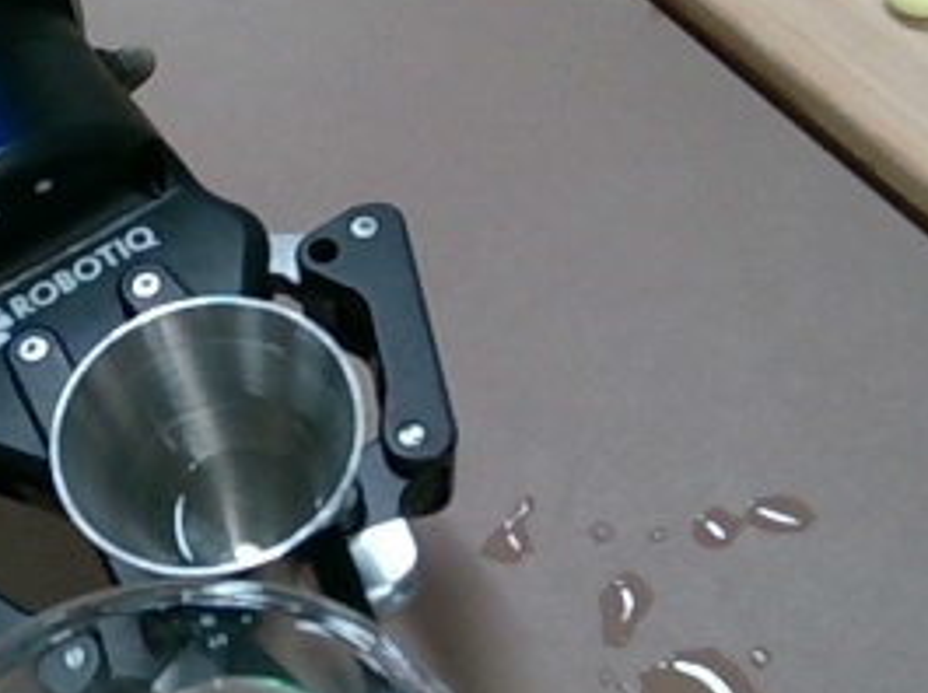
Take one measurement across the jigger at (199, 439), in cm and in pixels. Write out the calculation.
Real size ~ 4.9 cm
Opposite edges: (47, 439), (369, 439)
Size in the image = 369 - 47 = 322 px
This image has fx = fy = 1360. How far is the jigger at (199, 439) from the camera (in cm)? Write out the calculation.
Depth = focal length * real size / size in the image = 1360 * 4.9 / 322 = 20.7 cm
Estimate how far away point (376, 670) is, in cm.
16.7
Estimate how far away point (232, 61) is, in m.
0.446
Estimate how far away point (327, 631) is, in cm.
17.1
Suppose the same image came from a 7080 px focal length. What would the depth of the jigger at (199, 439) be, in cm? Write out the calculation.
Depth = focal length * real size / size in the image = 7080 * 4.9 / 322 = 107.7 cm
